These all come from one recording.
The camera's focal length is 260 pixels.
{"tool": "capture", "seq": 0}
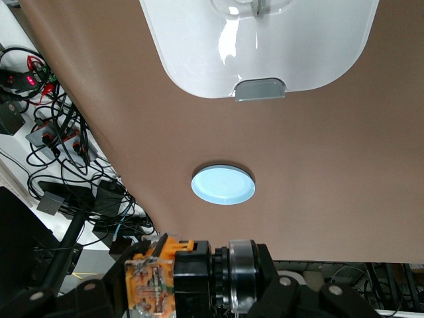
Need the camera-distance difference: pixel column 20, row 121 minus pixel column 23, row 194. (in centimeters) -28.9
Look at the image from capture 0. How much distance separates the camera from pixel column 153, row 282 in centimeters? 12.3
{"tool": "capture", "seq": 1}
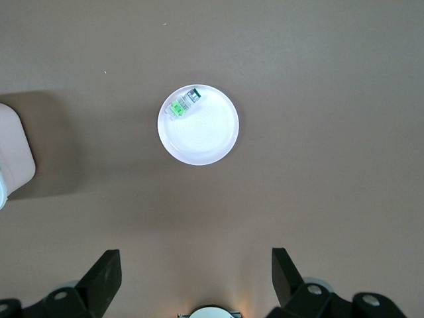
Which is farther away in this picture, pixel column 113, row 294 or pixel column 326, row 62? pixel column 326, row 62
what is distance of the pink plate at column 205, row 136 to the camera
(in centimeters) 60.1
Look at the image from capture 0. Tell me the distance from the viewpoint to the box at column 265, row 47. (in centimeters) 29.4
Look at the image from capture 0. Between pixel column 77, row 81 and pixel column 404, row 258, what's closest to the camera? pixel column 77, row 81
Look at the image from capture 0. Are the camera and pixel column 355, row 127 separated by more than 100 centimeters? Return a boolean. False
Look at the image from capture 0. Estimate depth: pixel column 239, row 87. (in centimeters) 33.6
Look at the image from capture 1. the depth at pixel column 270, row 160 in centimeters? 61.9
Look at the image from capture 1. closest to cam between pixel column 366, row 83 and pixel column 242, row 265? pixel column 366, row 83
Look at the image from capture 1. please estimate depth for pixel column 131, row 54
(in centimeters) 55.4
